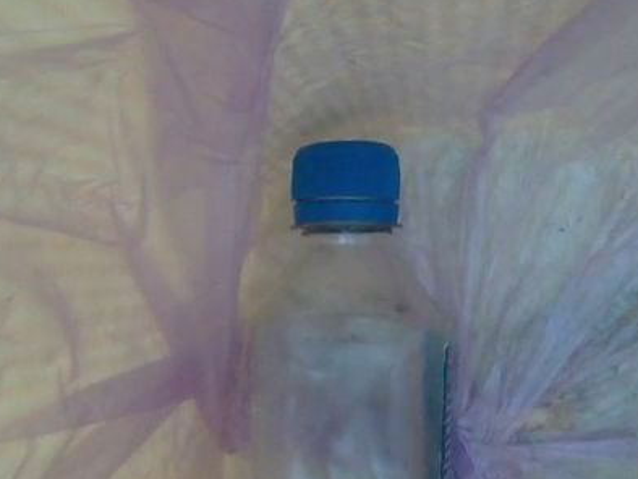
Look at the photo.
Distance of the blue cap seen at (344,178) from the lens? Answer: 172 millimeters from the camera.
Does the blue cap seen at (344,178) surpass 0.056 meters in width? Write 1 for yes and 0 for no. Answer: 0
